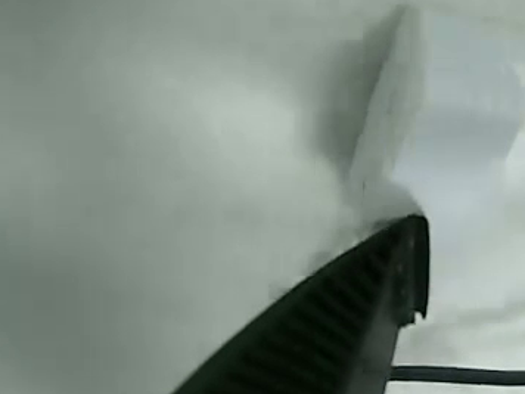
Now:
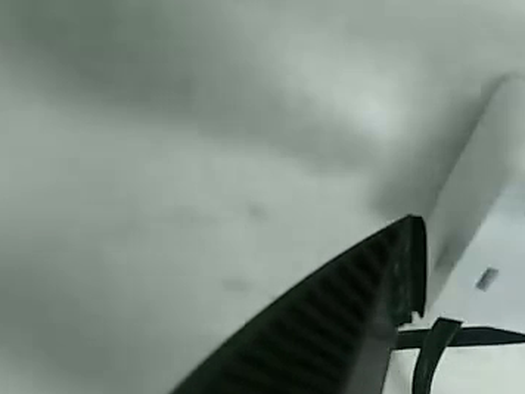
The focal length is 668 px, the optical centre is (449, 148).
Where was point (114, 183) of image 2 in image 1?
[203, 179]
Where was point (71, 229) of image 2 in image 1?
[139, 218]
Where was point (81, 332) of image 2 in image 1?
[88, 331]
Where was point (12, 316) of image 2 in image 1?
[27, 301]
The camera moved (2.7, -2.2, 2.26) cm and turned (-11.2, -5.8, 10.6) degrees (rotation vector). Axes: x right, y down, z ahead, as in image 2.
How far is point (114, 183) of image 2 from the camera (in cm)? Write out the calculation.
Match in image 1: (203, 179)
Lens distortion: small
Corrected for the turn = (203, 179) rotated by (11.2, 5.8, -10.6) degrees = (274, 87)
Disparity in x = 274 − 114 = 160 px
Pixels from centre = 274 − 449 = -175 px
Depth = (focal length × move right − pixels from centre × move ahead) ÷ disparity = (668 × 2.7 − (-175) × 2.26) ÷ 160 = (1803.6 − (-395.5)) ÷ 160 = 2199.1 ÷ 160 = 13.7 cm
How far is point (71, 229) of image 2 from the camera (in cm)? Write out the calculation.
Match in image 1: (139, 218)
Lens distortion: small
Corrected for the turn = (139, 218) rotated by (11.2, 5.8, -10.6) degrees = (225, 135)
Disparity in x = 225 − 71 = 154 px
Pixels from centre = 225 − 449 = -224 px
Depth = (focal length × move right − pixels from centre × move ahead) ÷ disparity = (668 × 2.7 − (-224) × 2.26) ÷ 154 = (1803.6 − (-506.24)) ÷ 154 = 2309.84 ÷ 154 = 15.0 cm
